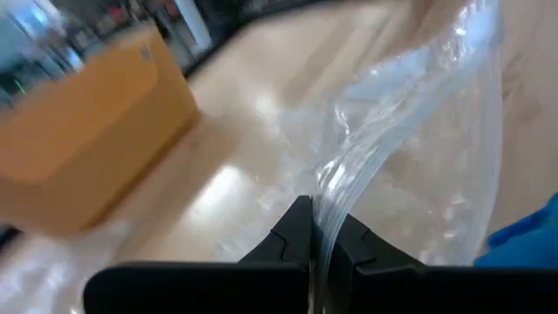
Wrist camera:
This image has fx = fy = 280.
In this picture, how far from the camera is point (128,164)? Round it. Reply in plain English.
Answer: 33 cm.
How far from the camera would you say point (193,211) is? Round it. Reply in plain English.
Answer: Roughly 26 cm.
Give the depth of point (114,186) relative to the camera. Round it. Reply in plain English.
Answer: It's roughly 32 cm from the lens.
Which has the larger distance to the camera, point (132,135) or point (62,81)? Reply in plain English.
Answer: Point (62,81) is the more distant one.
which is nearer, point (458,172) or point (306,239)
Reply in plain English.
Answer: Going with point (306,239).
